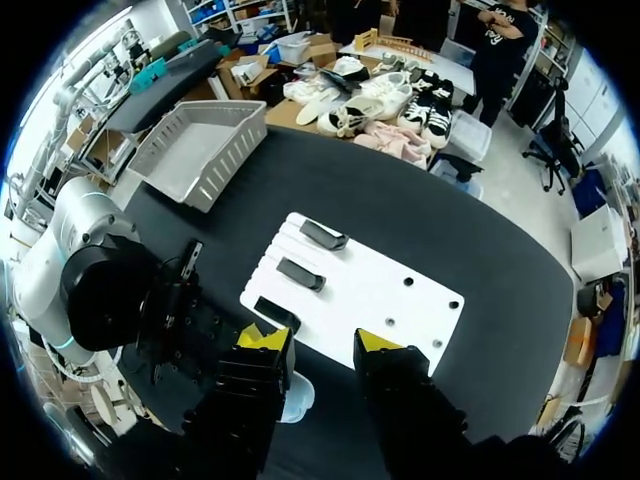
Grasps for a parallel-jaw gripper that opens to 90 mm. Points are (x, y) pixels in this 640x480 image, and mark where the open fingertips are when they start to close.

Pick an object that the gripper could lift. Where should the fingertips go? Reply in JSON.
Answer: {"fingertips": [[316, 252], [331, 226]]}

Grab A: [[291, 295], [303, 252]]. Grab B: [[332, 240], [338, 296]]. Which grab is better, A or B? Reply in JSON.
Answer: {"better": "A", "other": "slips"}

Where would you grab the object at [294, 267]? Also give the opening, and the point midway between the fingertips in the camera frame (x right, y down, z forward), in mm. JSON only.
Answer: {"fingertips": [[295, 290], [310, 263]], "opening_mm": 42, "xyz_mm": [-28, 35, 282]}

